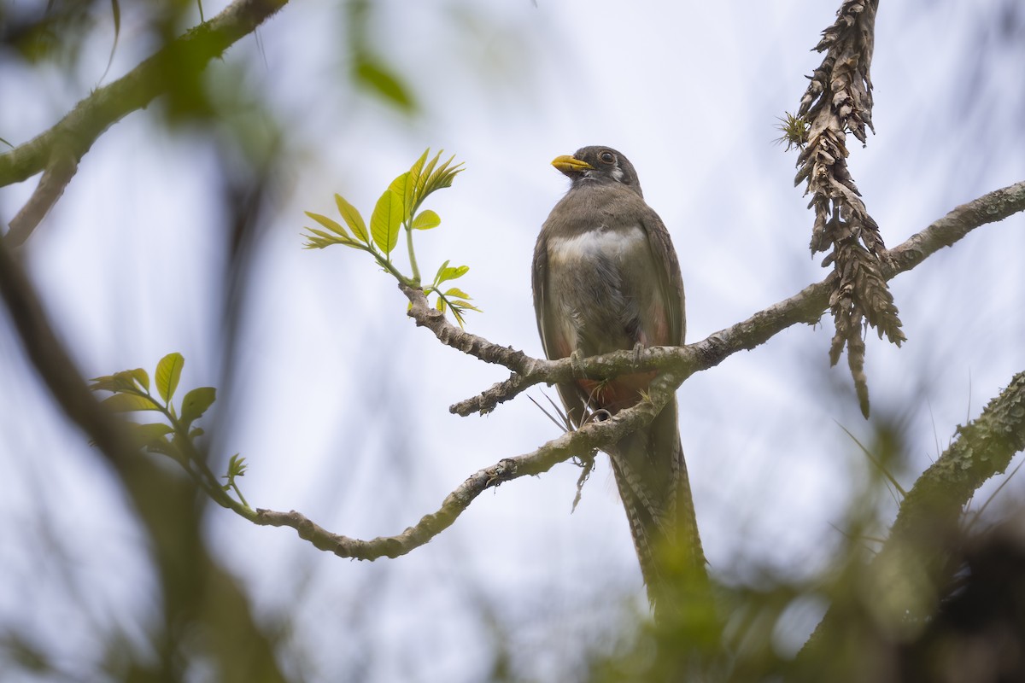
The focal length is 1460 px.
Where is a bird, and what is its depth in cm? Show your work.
Position in the image: (609, 314)
Edges: (580, 150), (670, 597)
Span in pixels = sqrt((670 - 580)^2 + (597 - 150)^2) = 456 px
Physical span ≈ 27.0 cm
Distance from the camera = focal length * physical span / span in pixels = 1460 * 27.0 / 456 = 86.4 cm
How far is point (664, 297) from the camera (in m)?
0.876
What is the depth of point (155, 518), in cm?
40.4
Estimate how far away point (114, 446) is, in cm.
40.2
